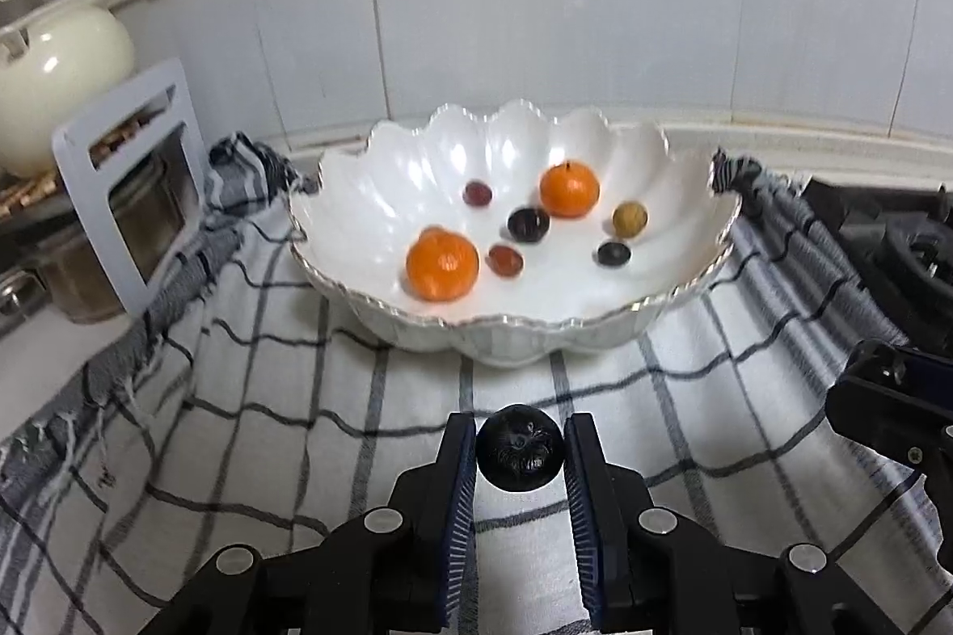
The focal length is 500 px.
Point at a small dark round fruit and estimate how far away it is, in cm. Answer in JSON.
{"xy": [517, 443], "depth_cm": 11.7}
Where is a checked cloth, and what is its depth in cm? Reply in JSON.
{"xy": [243, 414], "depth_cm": 24.5}
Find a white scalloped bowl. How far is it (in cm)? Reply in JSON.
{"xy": [383, 195], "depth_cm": 36.3}
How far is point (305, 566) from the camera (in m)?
0.067
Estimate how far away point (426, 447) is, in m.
0.234
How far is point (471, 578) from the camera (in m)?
0.184
